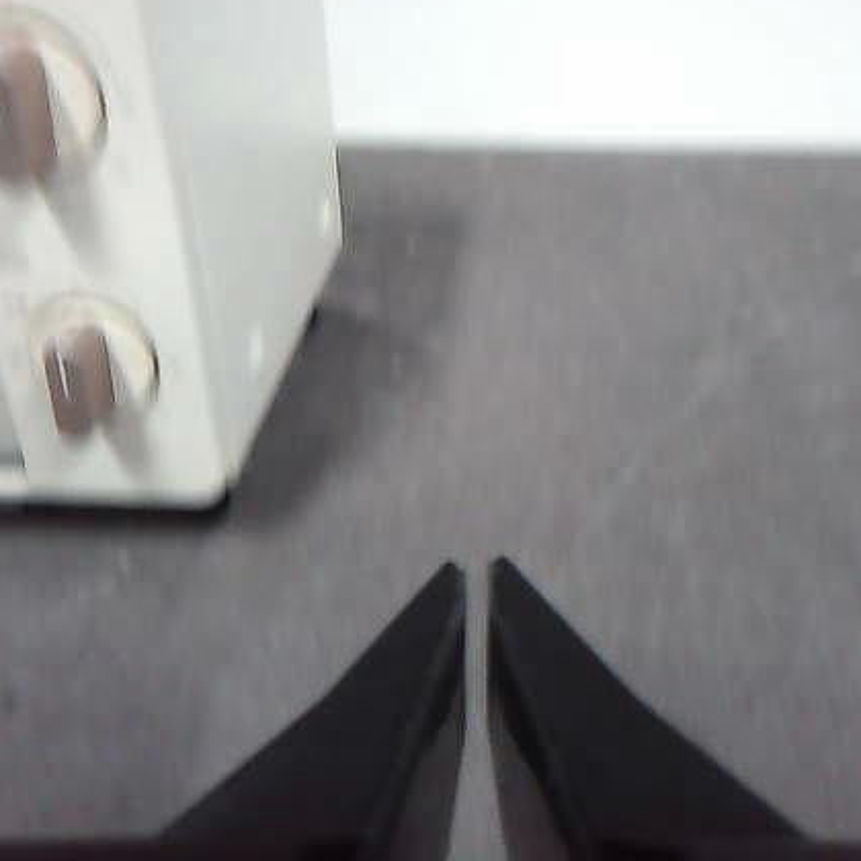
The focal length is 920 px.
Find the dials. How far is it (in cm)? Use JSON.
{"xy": [33, 93], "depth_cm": 22.3}
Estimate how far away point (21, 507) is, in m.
0.331
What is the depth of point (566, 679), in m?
0.088
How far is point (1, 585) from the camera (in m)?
0.300
